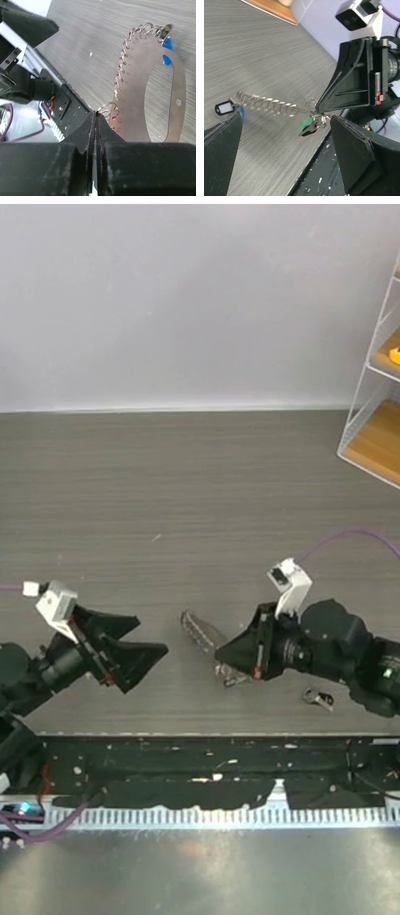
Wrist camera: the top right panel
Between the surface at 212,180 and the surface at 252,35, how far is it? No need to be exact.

49 centimetres

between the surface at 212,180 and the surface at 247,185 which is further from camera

the surface at 247,185

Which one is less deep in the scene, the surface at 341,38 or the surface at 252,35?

the surface at 252,35

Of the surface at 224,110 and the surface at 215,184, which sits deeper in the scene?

the surface at 224,110

